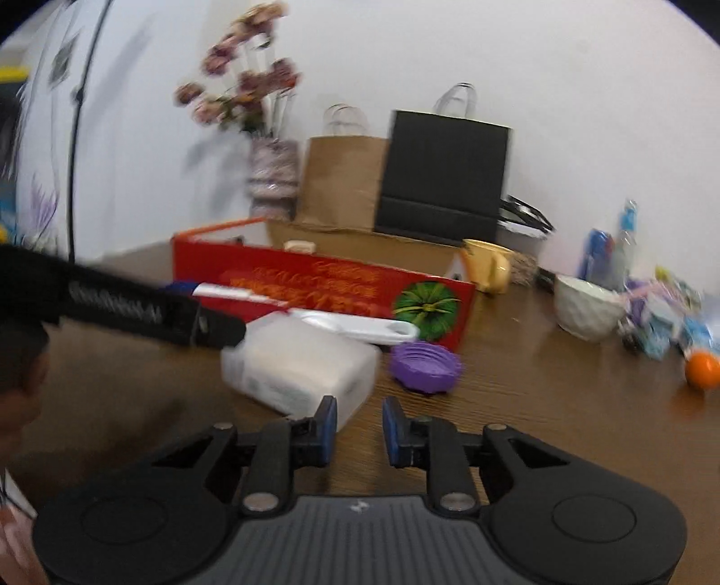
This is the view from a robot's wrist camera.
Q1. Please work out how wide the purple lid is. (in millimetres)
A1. approx. 54 millimeters

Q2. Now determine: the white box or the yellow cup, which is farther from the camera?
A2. the yellow cup

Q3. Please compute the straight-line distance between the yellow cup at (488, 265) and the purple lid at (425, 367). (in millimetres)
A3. approx. 357 millimeters

